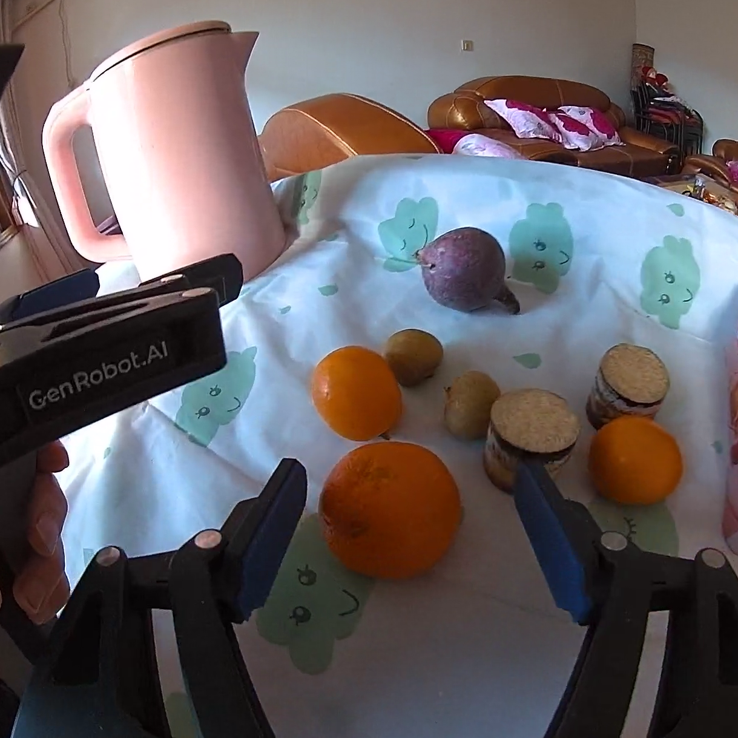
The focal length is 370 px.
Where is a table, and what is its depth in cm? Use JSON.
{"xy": [585, 223], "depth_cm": 21.0}
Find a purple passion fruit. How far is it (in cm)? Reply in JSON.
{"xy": [462, 269], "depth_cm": 18.5}
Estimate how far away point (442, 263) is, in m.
0.189
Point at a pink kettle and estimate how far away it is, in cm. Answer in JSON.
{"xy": [180, 156], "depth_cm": 18.7}
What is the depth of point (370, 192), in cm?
26.8
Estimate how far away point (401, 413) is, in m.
0.155
